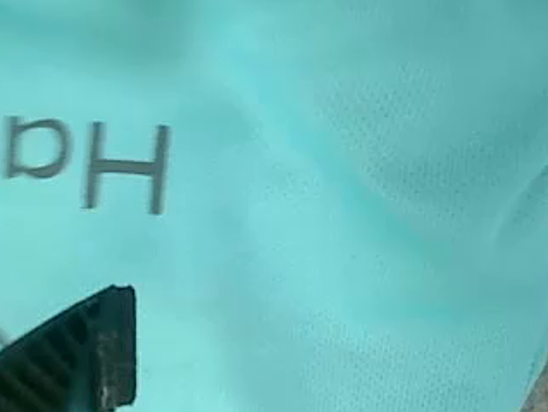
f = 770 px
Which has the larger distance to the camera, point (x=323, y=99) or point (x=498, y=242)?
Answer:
point (x=498, y=242)
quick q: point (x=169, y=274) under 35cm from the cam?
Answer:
yes
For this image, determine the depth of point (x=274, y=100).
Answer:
16.4cm
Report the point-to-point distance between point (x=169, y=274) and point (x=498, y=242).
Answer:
7.7cm
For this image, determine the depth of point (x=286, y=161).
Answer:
17.0cm
